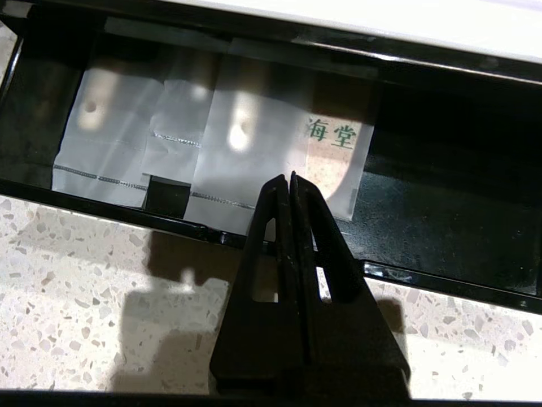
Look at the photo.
- How far apart are pixel [446, 262] and pixel [127, 182] in real space, point to point? Measure in inches.
- ~5.2 inches
- Please compute the straight-line distance between pixel [52, 129] and pixel [279, 103]. Measure in inches.
- Roughly 3.6 inches.
- Tell me how far into the scene pixel [114, 147] sits, measured from the camera. Measure in inches.
- The depth is 5.8 inches.
- How far away from the viewer does pixel [154, 177] sit? Measure in inches.
- It's 5.6 inches away.
